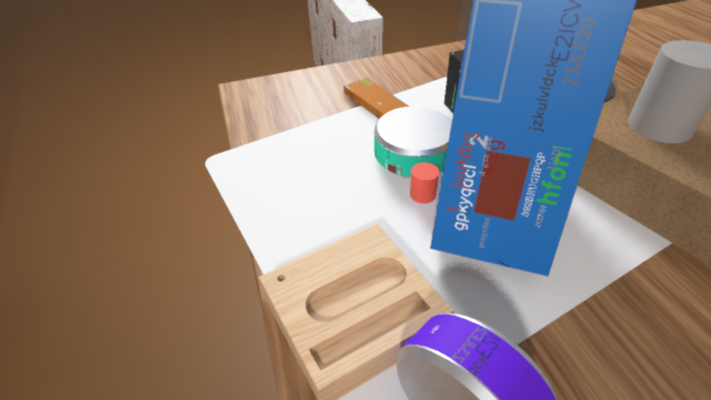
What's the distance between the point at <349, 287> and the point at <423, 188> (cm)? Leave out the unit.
12.4
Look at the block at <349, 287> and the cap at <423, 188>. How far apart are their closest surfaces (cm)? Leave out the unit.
6.3
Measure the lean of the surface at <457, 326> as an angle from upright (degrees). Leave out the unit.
62
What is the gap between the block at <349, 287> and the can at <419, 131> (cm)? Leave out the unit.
8.8
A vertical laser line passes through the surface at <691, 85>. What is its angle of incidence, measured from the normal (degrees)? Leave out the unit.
90
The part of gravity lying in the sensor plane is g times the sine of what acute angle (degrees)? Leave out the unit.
47
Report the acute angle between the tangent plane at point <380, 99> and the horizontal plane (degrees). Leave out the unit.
0
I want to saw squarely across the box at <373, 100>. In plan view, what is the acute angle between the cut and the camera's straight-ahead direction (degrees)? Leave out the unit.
56
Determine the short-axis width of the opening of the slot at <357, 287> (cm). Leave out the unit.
2.9
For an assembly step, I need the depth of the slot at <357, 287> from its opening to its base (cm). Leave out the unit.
0.7
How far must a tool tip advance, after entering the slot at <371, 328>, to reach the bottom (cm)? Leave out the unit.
0.6
